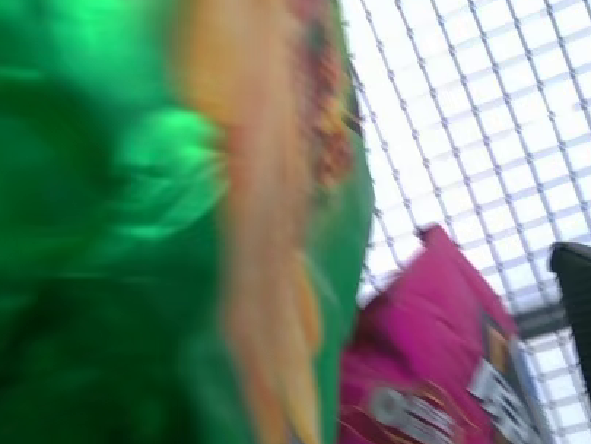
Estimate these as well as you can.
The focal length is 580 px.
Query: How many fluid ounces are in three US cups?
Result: Three US cups hold 24 US fluid ounces.
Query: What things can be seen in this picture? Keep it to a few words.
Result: Two shiny packets, a wire mesh, and part of a black object
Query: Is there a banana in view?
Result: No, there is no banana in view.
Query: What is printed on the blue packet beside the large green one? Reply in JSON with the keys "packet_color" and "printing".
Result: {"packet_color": "magenta, not blue", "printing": "blurry lettering that can't be read clearly"}
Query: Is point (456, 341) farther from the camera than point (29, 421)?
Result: Yes.
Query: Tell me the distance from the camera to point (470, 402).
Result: Somewhere near 15.2 cm.
